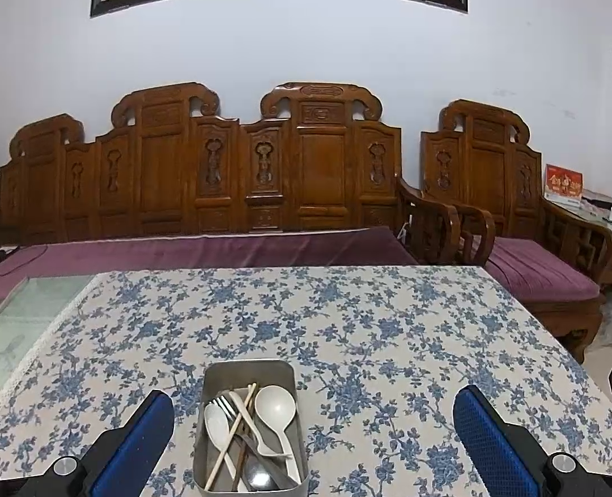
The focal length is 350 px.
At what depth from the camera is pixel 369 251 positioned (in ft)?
4.262

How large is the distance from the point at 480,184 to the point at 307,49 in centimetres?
101.7

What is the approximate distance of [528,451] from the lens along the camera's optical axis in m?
0.067

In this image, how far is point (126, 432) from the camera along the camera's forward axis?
81 millimetres

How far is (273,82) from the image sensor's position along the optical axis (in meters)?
1.430

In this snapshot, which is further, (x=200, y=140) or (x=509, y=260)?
(x=200, y=140)

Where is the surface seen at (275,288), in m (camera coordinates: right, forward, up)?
(-0.069, 0.782, -0.091)

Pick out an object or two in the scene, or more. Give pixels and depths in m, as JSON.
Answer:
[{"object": "utensils", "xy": [253, 435], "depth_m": 0.392}]

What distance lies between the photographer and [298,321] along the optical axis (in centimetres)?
66.1

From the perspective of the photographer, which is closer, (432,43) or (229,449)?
(229,449)

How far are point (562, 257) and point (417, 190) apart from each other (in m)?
0.804

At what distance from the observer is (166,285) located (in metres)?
0.785

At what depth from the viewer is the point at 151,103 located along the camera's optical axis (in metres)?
1.389

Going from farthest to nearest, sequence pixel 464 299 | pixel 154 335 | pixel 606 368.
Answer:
pixel 606 368 > pixel 464 299 > pixel 154 335

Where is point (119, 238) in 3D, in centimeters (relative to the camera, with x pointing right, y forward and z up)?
(-86.8, 146.8, 7.1)

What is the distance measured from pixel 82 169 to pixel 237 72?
86.2 centimetres

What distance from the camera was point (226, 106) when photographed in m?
1.451

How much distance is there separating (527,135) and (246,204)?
1.457 metres
